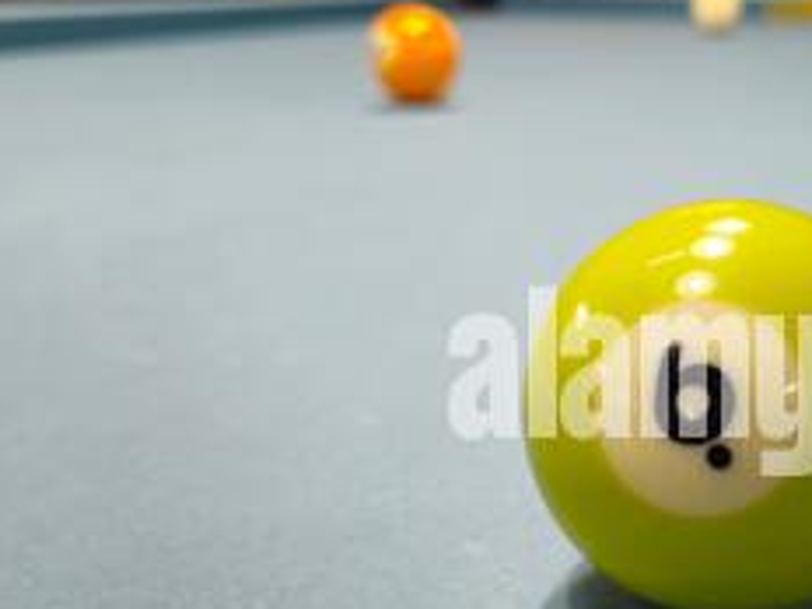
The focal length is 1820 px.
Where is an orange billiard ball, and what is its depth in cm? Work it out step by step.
Location: (414, 50)
Edge pixels: (397, 5), (432, 99)
Apparent size = sqrt((432 - 397)^2 + (99 - 5)^2) = 100 px
Physical size ≈ 5.1 cm
Distance from the camera = focal length * physical size / apparent size = 1820 * 5.1 / 100 = 92.8 cm
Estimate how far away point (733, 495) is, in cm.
30.1
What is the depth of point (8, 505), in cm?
38.0
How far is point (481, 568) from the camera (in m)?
0.356
